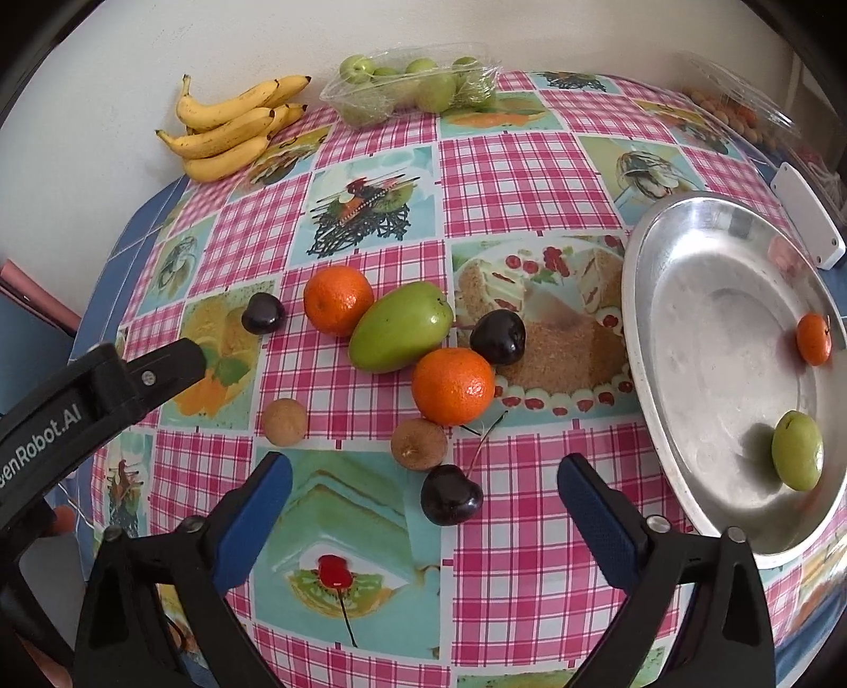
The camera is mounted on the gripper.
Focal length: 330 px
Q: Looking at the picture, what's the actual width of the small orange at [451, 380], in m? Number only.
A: 0.036
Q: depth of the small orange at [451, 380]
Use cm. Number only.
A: 13.5
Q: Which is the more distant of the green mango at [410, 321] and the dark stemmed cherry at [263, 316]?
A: dark stemmed cherry
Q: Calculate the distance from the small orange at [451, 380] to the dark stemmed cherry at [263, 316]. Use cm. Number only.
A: 13.4
